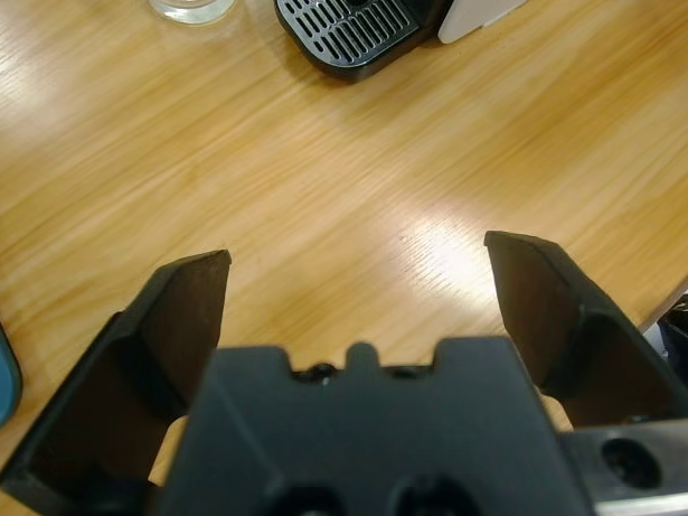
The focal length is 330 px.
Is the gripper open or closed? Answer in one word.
Open
What's the camera depth reading for the dark slotted grille at pixel (351, 25)?
The depth at the dark slotted grille at pixel (351, 25) is 22.7 cm.
I need to know: is the spot at pixel (565, 308) over 3.2 cm from the camera? True or false?
True.
The spot at pixel (115, 18) and the spot at pixel (592, 456): which one is nearer to the camera?
In this photo, of the spot at pixel (115, 18) and the spot at pixel (592, 456), the one closer to the camera is the spot at pixel (592, 456).
Find the distance between the spot at pixel (206, 90) and the camera.
The spot at pixel (206, 90) appears at a camera distance of 23.6 cm.
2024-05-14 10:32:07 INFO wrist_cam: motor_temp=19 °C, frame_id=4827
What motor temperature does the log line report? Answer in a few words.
19 °C
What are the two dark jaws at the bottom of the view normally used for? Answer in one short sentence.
They are used for grasping and holding objects.
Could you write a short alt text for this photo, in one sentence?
A robot gripper hovers over a mostly clear wooden table, with a few objects partly visible around the edges.
